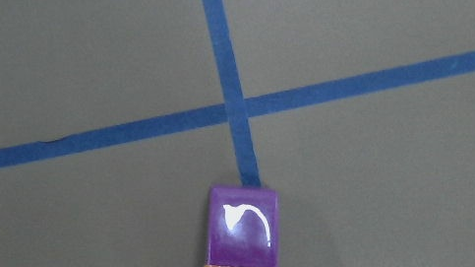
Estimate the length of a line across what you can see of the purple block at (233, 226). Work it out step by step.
True span ≈ 3.1 cm
Edge pixels: (209, 225), (278, 228)
Span in pixels = sqrt((278 - 209)^2 + (228 - 225)^2) = 69 px
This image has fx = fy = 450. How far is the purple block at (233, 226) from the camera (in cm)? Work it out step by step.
Depth = focal length * true span / span in pixels = 450 * 3.1 / 69 = 20.2 cm
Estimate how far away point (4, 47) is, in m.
0.24
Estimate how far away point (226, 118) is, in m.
0.23
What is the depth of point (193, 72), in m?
0.23
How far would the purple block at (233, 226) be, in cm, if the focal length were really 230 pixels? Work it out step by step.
Depth = focal length * true span / span in pixels = 230 * 3.1 / 69 = 10.3 cm
